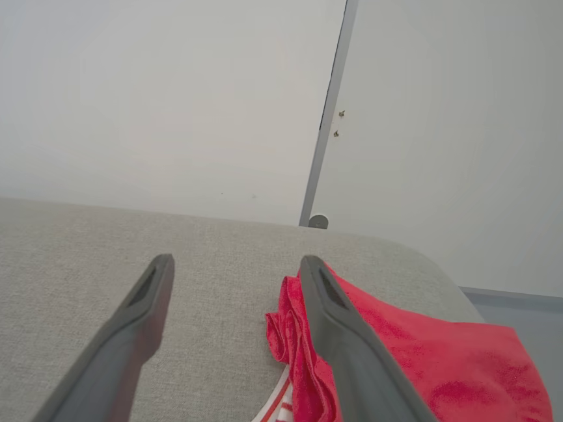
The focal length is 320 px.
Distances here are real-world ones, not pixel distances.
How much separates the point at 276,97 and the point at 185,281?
386mm

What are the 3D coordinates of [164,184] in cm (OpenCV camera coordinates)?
(-23.4, -5.5, 62.2)

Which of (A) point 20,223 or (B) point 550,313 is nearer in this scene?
(A) point 20,223

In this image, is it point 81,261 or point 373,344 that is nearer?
point 373,344

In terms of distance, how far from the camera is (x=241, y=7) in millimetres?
501

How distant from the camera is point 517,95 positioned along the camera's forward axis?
0.667 m

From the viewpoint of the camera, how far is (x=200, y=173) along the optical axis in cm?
62.0

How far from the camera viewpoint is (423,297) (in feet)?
1.218

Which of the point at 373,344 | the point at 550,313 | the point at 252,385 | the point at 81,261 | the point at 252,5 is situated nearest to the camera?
the point at 373,344

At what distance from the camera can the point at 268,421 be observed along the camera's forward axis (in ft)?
0.674

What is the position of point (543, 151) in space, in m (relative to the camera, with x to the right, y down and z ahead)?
(0.526, -0.120, 0.720)

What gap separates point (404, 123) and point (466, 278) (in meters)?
0.451

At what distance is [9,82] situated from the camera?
0.508 meters

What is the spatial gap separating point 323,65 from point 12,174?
0.630 meters

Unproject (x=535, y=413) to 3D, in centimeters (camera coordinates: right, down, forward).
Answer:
(17.5, 14.0, 22.8)

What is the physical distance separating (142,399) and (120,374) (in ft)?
0.581

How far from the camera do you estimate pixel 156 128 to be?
0.574m

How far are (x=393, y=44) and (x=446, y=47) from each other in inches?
3.79

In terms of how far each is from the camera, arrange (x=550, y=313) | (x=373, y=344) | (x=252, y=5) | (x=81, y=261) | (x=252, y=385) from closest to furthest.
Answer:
(x=373, y=344)
(x=252, y=385)
(x=81, y=261)
(x=252, y=5)
(x=550, y=313)

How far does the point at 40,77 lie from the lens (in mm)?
512

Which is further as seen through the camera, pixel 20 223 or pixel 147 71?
pixel 147 71

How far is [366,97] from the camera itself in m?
0.637

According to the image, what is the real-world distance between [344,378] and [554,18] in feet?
2.626
